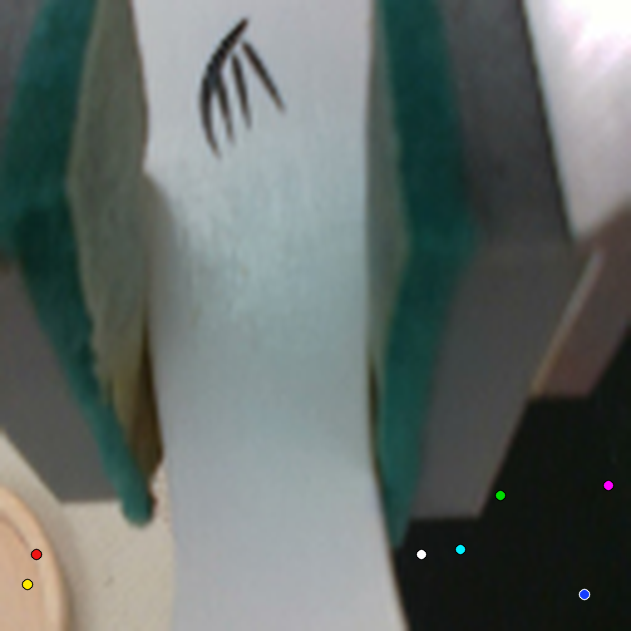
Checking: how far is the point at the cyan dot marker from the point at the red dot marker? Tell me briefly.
Just about 0.224 m.
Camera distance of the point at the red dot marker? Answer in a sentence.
It's roughly 0.319 m from the lens.
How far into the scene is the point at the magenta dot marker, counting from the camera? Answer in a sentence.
It's 0.328 m away.
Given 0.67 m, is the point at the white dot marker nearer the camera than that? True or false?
True.
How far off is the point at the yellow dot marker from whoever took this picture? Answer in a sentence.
The point at the yellow dot marker sits about 0.315 m away.
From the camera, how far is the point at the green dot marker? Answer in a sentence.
That's 0.330 m.
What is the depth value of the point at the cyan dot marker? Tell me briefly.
About 0.321 m.
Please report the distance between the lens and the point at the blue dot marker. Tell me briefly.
Estimated at 0.307 m.
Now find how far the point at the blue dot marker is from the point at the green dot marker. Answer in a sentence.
The distance is about 0.053 m.
